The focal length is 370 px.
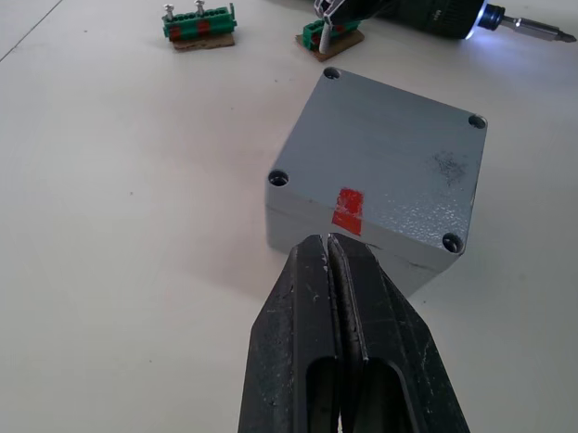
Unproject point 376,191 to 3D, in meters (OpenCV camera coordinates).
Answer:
(0.031, -0.009, 0.130)

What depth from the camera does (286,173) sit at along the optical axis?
0.131m

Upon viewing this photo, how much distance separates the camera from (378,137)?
143 mm

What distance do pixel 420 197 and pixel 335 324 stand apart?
80 millimetres

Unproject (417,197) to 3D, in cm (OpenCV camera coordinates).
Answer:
(4.6, -0.7, 13.1)

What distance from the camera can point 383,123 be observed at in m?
0.147

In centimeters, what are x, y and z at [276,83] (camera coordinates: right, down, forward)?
(-0.8, -8.5, 23.5)

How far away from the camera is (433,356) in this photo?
0.204 feet

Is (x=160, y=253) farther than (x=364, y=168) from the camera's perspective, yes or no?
Yes

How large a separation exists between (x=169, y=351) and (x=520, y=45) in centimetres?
30.5

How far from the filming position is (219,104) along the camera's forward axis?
0.729 ft

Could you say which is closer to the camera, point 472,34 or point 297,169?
point 297,169

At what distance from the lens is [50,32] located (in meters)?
0.245

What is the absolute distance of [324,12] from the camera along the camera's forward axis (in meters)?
0.219

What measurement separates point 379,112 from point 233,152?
0.290 feet

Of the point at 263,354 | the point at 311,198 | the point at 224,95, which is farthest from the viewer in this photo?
the point at 224,95

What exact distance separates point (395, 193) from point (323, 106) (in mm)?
48

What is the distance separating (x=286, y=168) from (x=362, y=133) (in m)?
0.035

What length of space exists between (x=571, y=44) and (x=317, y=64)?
0.628 feet

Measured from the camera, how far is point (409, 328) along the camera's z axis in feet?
0.213

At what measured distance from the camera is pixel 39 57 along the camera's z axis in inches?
9.17

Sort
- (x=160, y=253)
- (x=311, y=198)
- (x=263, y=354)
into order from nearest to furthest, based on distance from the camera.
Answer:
(x=263, y=354) < (x=311, y=198) < (x=160, y=253)

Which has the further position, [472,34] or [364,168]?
[472,34]
